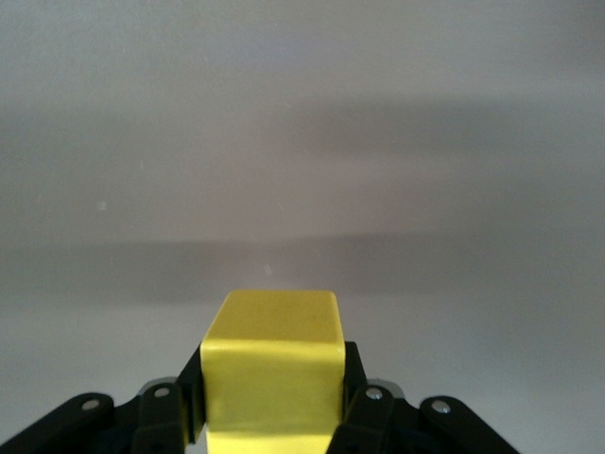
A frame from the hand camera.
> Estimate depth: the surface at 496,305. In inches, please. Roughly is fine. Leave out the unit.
12
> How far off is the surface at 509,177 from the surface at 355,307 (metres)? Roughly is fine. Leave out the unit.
0.15
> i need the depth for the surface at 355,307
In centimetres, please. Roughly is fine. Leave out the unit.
30
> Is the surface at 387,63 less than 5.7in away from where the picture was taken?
no
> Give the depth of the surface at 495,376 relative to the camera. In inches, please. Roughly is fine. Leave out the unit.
14
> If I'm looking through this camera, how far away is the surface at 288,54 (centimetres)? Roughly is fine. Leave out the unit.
22
